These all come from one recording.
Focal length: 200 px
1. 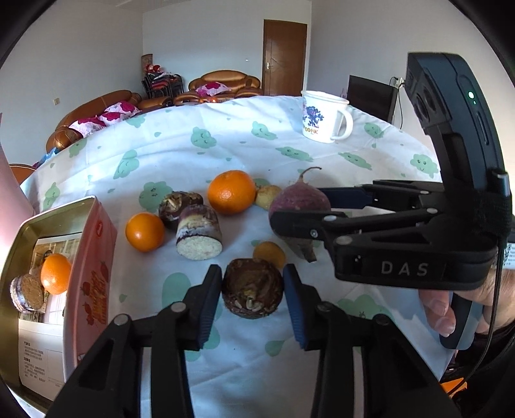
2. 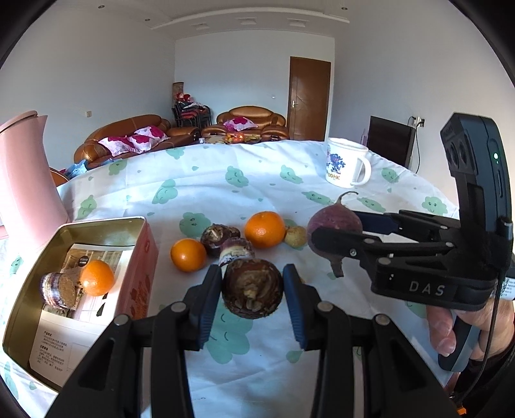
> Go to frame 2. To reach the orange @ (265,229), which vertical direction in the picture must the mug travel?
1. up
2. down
2
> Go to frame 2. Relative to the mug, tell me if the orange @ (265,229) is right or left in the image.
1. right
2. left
2
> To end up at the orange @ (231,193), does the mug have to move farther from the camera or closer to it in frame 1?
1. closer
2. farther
1
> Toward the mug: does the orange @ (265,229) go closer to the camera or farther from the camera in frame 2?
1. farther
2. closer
1
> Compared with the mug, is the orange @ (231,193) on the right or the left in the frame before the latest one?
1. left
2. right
1
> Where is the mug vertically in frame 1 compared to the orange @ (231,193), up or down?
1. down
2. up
2
